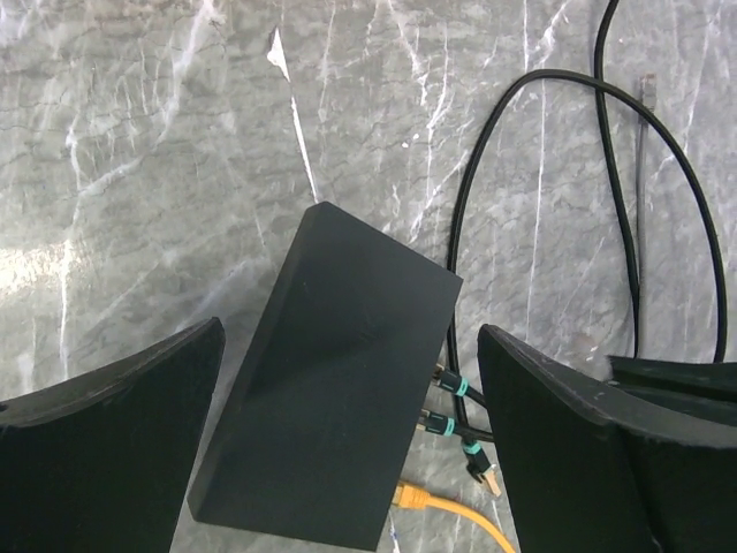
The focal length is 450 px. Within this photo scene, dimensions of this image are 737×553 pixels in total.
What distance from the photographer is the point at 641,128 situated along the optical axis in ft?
1.369

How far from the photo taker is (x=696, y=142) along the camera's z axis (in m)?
0.468

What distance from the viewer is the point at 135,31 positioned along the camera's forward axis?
20.9cm

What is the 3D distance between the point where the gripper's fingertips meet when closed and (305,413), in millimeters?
87

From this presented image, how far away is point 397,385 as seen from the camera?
24.6 cm

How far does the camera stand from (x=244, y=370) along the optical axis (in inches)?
8.51

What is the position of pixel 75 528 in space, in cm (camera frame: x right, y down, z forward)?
(-5.1, 4.3, 7.8)

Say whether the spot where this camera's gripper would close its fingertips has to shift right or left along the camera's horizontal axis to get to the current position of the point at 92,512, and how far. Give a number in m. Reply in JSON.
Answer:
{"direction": "left", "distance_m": 0.044}

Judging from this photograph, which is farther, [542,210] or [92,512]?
[542,210]

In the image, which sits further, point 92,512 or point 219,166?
point 219,166

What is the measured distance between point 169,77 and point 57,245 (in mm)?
95

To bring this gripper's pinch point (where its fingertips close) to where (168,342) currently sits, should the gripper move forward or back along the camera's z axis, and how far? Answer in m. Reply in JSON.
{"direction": "back", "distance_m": 0.028}

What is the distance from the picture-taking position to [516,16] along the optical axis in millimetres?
337

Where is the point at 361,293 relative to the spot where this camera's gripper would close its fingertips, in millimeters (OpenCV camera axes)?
(3, -11, 86)

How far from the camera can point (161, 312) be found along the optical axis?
0.212 metres

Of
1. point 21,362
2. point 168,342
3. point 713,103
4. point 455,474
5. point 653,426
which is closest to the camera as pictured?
point 653,426

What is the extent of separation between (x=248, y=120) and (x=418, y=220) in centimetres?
11.7

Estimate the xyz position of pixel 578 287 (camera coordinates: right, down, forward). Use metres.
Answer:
(0.172, 0.006, 0.364)

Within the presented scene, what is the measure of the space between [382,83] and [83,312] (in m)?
0.206

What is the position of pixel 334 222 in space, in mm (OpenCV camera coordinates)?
(-16, -29, 229)

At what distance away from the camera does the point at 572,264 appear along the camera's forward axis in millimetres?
361

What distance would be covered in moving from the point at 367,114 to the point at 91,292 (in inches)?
6.95

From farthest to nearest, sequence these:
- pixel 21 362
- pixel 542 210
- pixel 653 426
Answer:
pixel 542 210 > pixel 21 362 > pixel 653 426

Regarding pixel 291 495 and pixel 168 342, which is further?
pixel 291 495

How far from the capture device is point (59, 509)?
0.239 feet

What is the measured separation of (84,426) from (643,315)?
1.424 feet

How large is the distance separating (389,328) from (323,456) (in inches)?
2.88
